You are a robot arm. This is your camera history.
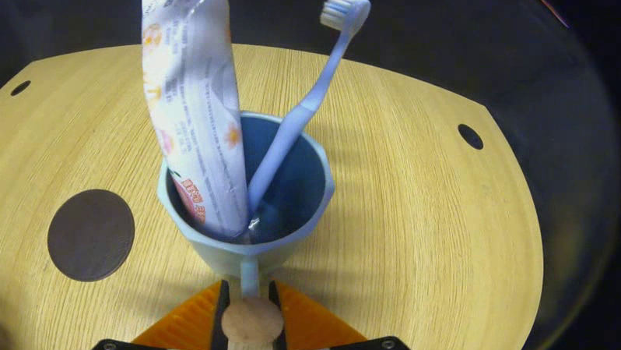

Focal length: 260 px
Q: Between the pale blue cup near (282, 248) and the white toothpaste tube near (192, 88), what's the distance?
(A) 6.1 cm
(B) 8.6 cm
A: B
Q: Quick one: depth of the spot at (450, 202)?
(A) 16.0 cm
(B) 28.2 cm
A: B
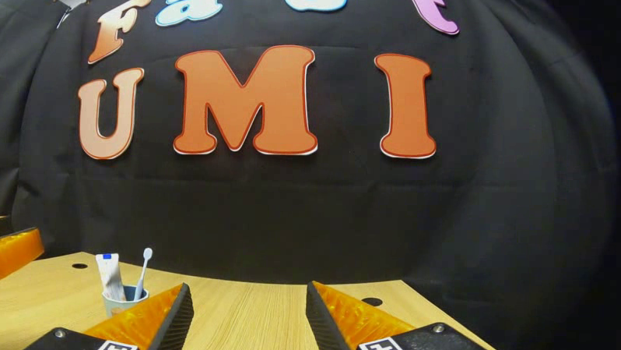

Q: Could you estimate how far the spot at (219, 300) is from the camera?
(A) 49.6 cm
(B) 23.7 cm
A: A
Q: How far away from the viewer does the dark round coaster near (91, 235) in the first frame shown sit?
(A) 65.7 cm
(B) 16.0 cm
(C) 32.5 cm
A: B
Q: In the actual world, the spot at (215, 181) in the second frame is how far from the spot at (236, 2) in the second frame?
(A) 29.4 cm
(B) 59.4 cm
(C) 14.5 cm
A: B
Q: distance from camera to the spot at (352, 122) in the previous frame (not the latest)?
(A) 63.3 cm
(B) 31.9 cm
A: B
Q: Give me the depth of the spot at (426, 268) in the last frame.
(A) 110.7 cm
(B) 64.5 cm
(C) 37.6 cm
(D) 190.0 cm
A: B
